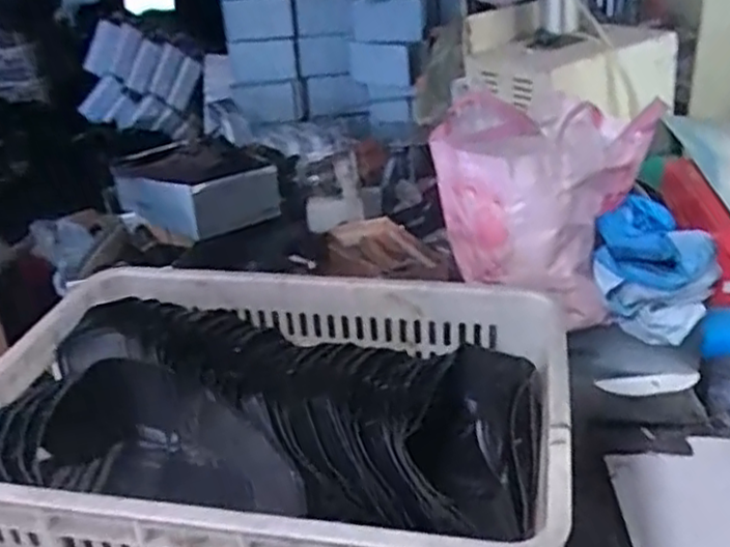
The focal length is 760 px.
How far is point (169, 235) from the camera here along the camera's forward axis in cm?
148.2

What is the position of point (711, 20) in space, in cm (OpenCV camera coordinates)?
(71.6, -52.3, 156.2)

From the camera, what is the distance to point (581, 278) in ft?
3.268

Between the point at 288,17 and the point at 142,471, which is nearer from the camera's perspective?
the point at 142,471

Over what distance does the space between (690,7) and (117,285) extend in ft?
4.678

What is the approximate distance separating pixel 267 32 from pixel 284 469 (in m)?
2.352

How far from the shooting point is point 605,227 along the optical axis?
39.58 inches

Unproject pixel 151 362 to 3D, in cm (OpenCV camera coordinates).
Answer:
(-20.0, 8.3, 71.1)

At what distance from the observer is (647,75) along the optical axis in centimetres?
137.9

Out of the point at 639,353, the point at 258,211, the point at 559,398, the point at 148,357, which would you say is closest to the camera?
the point at 559,398

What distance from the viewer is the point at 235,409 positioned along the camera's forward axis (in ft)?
2.316

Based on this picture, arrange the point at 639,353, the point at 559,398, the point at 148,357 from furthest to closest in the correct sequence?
1. the point at 639,353
2. the point at 148,357
3. the point at 559,398

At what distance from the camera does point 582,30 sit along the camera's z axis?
1378 millimetres

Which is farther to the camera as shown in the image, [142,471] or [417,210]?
[417,210]

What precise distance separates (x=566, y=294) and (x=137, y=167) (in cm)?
90.0

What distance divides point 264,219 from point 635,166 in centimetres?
69.9

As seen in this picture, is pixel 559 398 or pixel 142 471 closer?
pixel 559 398

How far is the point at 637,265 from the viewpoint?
99.7 centimetres

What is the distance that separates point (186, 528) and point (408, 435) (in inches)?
9.50

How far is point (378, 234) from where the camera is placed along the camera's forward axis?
55.78 inches

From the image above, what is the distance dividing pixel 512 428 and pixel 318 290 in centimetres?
26.6

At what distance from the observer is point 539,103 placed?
1158 millimetres

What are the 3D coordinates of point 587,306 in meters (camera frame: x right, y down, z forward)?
(0.297, 0.044, 1.010)
